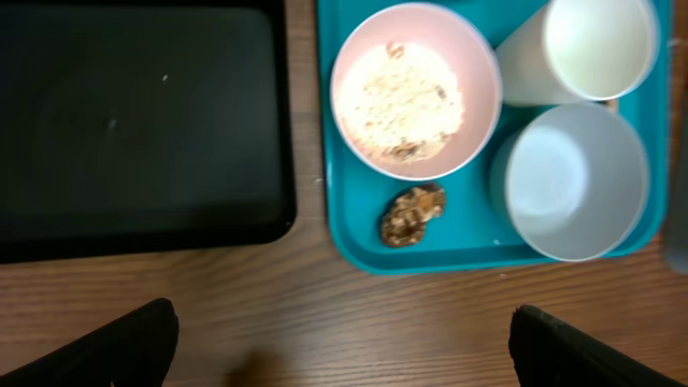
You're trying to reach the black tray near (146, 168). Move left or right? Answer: Left for the black tray near (146, 168).
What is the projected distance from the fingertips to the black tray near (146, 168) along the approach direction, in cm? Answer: 17.1 centimetres forward.
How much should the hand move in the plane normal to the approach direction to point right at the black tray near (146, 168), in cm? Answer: The gripper should go 14.8 centimetres left and 2.4 centimetres down.
